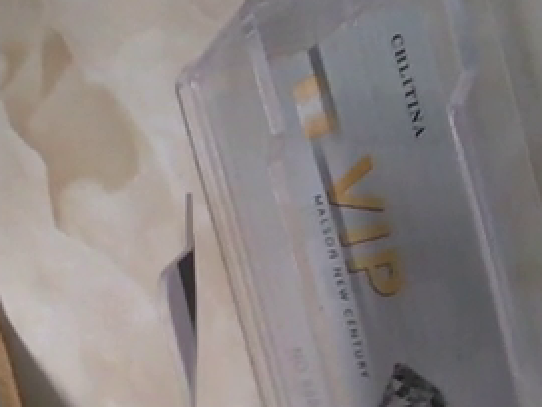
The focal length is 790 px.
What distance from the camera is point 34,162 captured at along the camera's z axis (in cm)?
18.7

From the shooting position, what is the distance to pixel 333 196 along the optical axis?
160 millimetres

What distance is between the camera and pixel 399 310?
15.2 cm

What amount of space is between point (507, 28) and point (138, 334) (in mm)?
108

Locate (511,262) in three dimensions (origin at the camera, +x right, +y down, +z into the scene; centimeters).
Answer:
(5.4, 1.4, 18.3)

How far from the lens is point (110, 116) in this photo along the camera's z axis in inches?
7.36

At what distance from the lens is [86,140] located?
18.7 centimetres

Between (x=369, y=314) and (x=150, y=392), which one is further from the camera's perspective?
(x=150, y=392)

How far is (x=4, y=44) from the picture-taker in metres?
0.188

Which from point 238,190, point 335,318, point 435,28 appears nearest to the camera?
point 435,28

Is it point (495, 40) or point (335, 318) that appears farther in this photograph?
point (495, 40)

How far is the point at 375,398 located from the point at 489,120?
69 millimetres

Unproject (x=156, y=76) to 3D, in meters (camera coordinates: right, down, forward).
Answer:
(-0.027, -0.029, 0.187)

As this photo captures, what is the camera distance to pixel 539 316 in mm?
183

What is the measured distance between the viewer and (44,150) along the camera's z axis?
0.613 ft

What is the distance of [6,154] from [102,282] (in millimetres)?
38

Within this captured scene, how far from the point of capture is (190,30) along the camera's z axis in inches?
7.38

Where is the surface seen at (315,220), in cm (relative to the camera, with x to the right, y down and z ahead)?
(1.0, 0.4, 18.4)

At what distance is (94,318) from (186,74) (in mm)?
61

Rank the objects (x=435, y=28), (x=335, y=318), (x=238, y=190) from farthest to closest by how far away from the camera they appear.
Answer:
1. (x=238, y=190)
2. (x=335, y=318)
3. (x=435, y=28)
